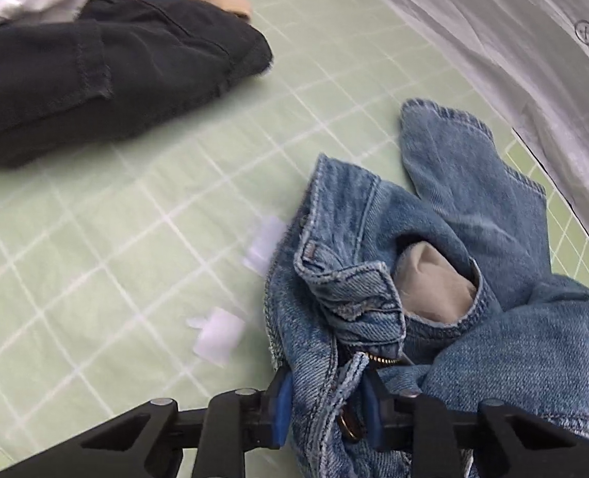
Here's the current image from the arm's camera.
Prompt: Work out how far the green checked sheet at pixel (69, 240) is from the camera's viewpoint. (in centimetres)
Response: 20.1 centimetres

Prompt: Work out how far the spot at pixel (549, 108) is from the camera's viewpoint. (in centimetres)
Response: 32.2 centimetres

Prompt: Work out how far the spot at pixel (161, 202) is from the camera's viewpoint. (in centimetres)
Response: 22.5 centimetres

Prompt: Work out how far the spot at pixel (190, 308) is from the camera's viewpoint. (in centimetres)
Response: 20.2 centimetres

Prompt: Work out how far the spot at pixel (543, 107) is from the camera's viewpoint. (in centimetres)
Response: 32.6 centimetres

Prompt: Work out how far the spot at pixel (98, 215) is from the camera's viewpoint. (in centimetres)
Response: 21.2 centimetres

